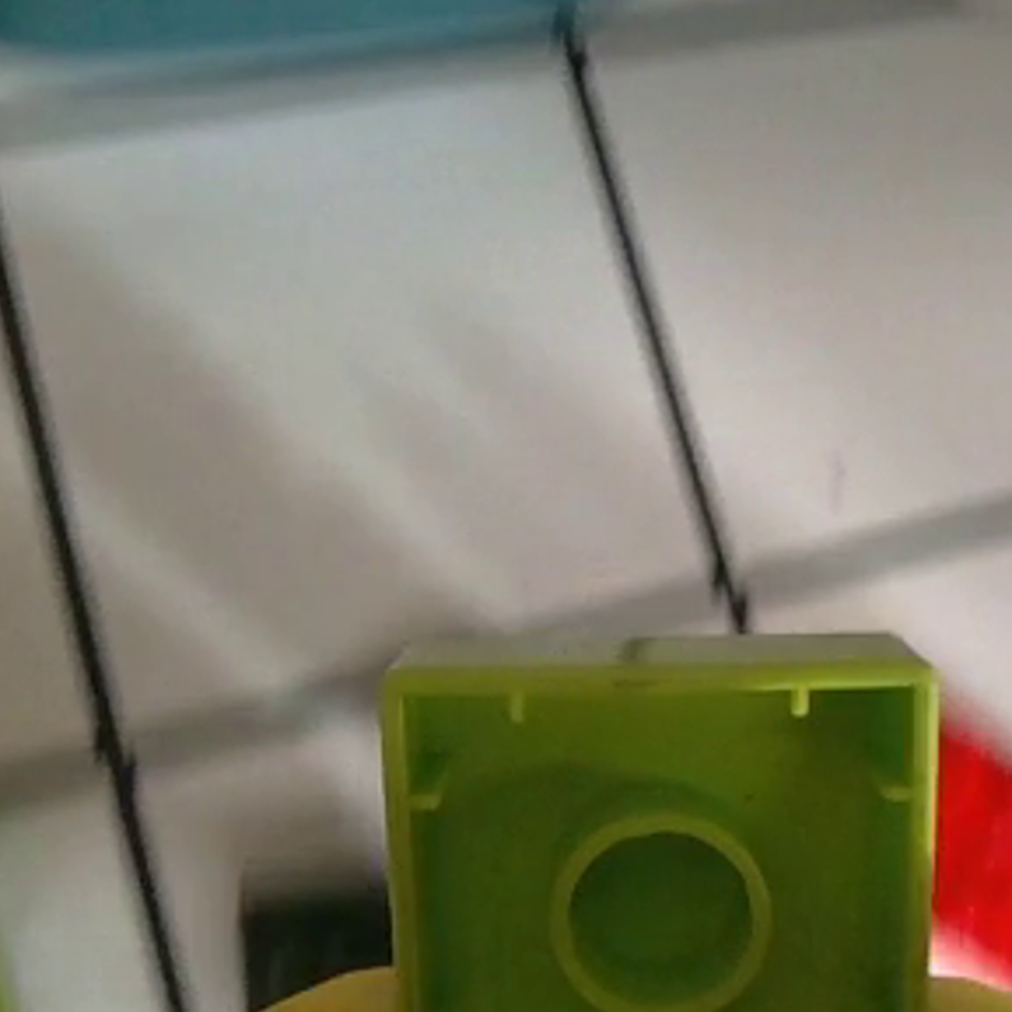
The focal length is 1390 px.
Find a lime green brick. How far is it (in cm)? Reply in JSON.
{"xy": [667, 842], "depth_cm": 7.8}
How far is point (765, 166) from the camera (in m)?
0.25
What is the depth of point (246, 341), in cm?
21.8
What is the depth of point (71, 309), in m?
0.21
